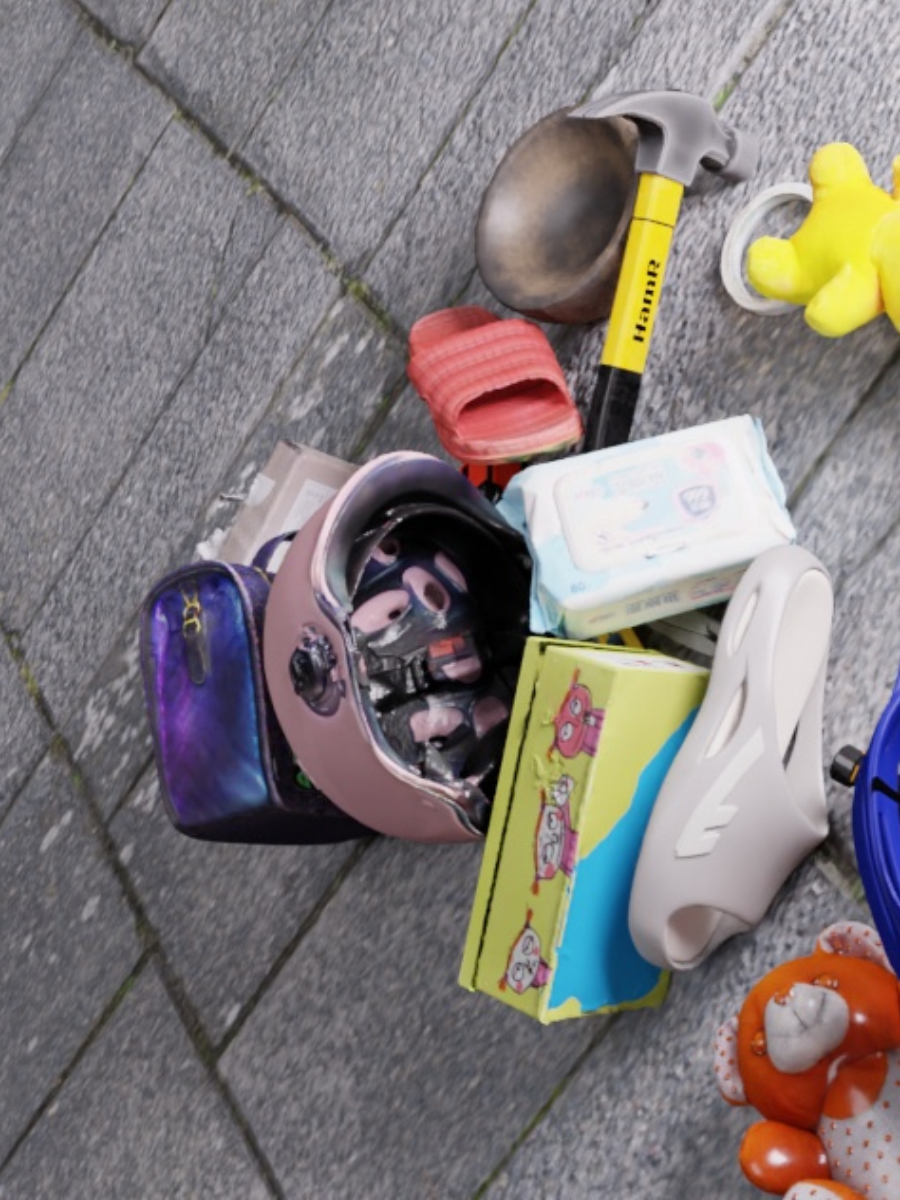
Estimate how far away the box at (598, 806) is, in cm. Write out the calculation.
Endpoints: (625, 645), (554, 1022)
Actual size ≈ 23.7 cm
Apparent size = √((625 - 554)² + (1022 - 645)²) = 384 px
Focal length ≈ 1740 px
Depth = focal length · actual size / apparent size = 1740 · 23.7 / 384 = 107.4 cm
